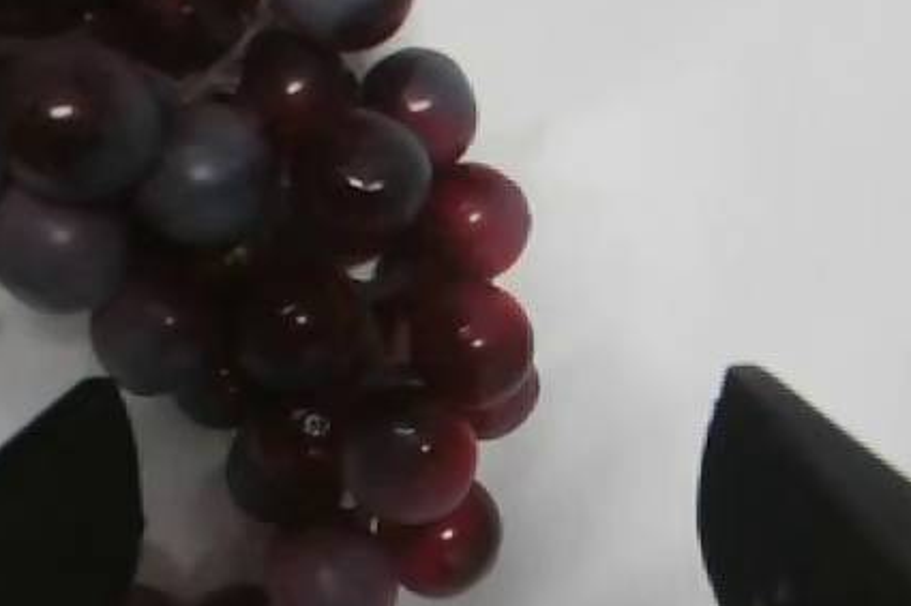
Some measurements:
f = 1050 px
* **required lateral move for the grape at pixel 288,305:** left
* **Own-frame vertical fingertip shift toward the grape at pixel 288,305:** up
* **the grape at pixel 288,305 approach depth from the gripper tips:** 0.8 centimetres
